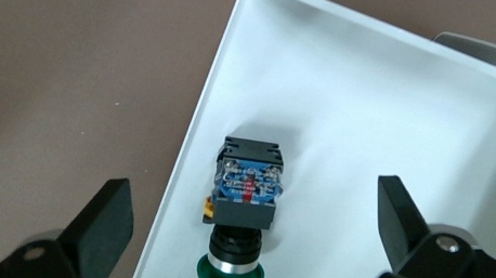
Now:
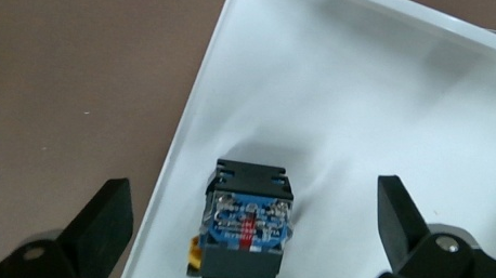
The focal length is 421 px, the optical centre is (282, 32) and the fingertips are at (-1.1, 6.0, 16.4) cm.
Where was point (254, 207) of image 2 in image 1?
[253, 171]
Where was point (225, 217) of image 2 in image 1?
[231, 178]
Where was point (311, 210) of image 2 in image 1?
[298, 174]
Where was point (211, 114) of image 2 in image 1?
[221, 101]
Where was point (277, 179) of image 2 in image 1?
[272, 151]
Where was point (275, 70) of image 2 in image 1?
[273, 68]
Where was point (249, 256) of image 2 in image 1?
[250, 208]
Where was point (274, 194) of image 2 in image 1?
[269, 160]
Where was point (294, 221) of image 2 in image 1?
[285, 181]
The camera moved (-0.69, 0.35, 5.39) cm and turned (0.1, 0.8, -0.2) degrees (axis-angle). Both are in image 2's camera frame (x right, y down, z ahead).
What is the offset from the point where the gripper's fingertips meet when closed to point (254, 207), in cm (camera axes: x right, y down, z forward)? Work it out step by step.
Same point in image 1: (253, 171)
Lens distortion: small
Without the rotation = (253, 171) rotated by (-0.1, -0.8, 0.2) degrees = (247, 172)
Disparity in y = 172 - 207 = -35 px
Pixels from centre = 172 - 32 = 140 px
Depth = (focal length * move down - pixels from centre * move ahead) / disparity = (421 * 0.35 - 140 * 5.39) / (-35) = (147.35 - 754.6) / (-35) = -607.25 / (-35) = 17.4 cm
Right of the camera = (x - centre x) * depth / focal length = (254 - 282) * 17.4 / 421 = -1.2 cm
Down from the camera = (y - centre y) * depth / focal length = (207 - 32) * 17.4 / 421 = 7.2 cm
From the fingertips = (right, down, depth) - fingertips = (-1.2, 7.2, 17.4) - (-1.1, 6.0, 16.4) = (-0.1, 1.2, 1.0) cm
Between the fingers? maybe
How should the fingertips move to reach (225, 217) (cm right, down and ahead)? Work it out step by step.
Same point in image 1: (231, 178)
Lens distortion: small
Without the rotation = (231, 178) rotated by (-0.1, -0.8, 0.2) degrees = (224, 179)
Disparity in y = 179 - 217 = -38 px
Pixels from centre = 179 - 32 = 147 px
Depth = (focal length * move down - pixels from centre * move ahead) / disparity = (421 * 0.35 - 147 * 5.39) / (-38) = (147.35 - 792.33) / (-38) = -644.98 / (-38) = 17.0 cm
Right of the camera = (x - centre x) * depth / focal length = (225 - 282) * 17.0 / 421 = -2.3 cm
Down from the camera = (y - centre y) * depth / focal length = (217 - 32) * 17.0 / 421 = 7.5 cm
From the fingertips = (right, down, depth) - fingertips = (-2.3, 7.5, 17.0) - (-1.1, 6.0, 16.4) = (-1.2, 1.5, 0.6) cm
Between the fingers? maybe
